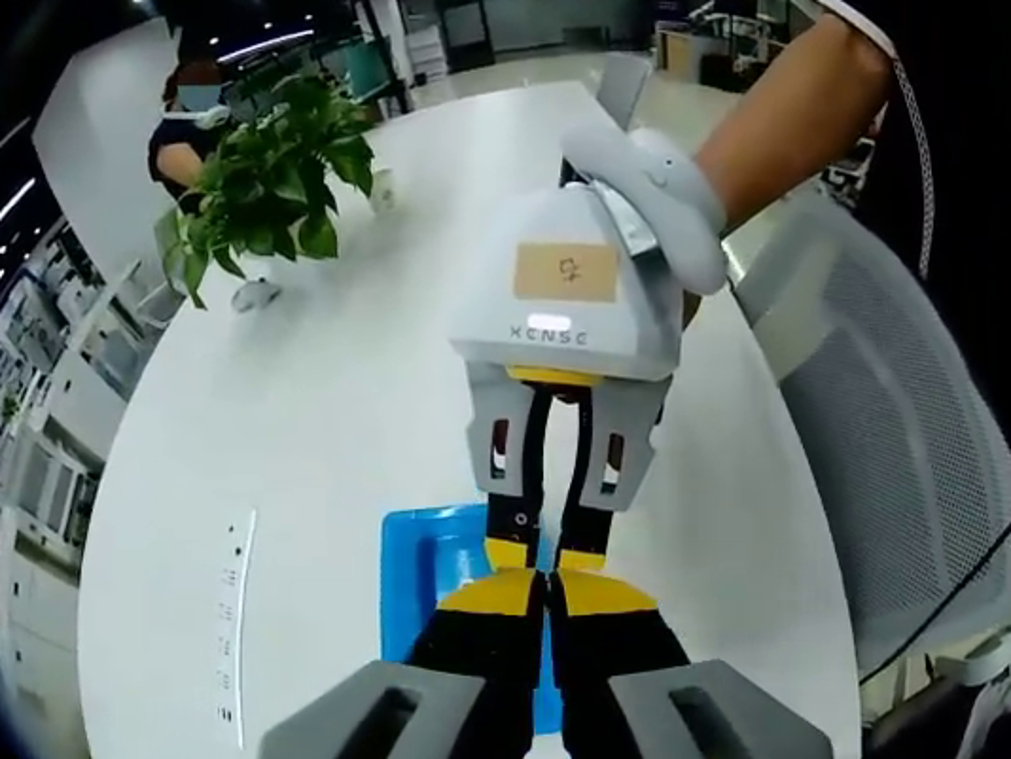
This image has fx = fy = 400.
The camera sees the blue container at a depth of 311 millimeters.
Between the blue container at pixel [432, 547] and the tan sticker at pixel [580, 273], the distance is 288 millimeters.
The tan sticker has a depth from the camera of 96 millimeters.
The longest measurement of the tan sticker is around 26 millimeters.
